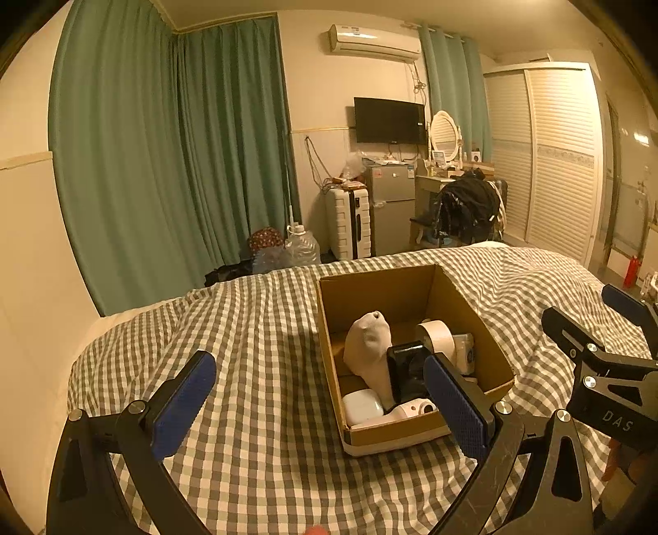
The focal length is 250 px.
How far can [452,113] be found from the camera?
192.1 centimetres

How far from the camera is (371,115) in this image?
6.085 feet

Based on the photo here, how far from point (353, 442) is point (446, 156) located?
265.1cm

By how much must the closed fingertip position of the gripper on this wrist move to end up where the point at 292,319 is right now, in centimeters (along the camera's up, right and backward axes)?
(-2.8, -4.6, -28.3)

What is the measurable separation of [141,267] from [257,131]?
1587 millimetres

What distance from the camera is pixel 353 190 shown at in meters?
1.79

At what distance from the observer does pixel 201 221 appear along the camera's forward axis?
1983 mm

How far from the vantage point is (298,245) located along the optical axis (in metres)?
1.66

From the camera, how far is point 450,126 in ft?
6.44

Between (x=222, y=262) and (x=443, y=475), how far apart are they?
2.33m

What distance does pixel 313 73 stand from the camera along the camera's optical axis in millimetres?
1664

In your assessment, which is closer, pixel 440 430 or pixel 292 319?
pixel 440 430

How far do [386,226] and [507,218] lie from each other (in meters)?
1.64

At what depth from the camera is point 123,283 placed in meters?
0.81

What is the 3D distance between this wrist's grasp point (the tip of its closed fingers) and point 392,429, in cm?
12.8

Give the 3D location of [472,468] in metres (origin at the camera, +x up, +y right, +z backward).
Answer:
(-0.213, 0.174, -0.188)

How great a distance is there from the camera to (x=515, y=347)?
11.56 inches

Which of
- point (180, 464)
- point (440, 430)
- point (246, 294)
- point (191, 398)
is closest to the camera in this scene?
point (191, 398)

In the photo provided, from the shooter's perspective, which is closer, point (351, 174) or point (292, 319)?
point (292, 319)

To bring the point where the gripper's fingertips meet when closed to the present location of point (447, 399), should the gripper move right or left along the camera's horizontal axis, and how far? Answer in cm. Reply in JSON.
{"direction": "right", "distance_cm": 5.0}

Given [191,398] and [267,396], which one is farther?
[267,396]

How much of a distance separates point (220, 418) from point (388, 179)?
6.494 ft

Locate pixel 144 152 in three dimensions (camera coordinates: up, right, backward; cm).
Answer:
(70.6, -95.8, -99.9)

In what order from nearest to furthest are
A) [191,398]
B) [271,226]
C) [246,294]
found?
[191,398] < [246,294] < [271,226]

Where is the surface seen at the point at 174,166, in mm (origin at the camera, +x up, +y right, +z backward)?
(863, -1085, -1525)

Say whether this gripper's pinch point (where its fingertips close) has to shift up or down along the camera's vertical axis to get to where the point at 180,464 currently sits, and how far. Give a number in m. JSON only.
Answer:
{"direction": "down", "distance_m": 0.131}

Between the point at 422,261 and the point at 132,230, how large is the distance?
1170 millimetres
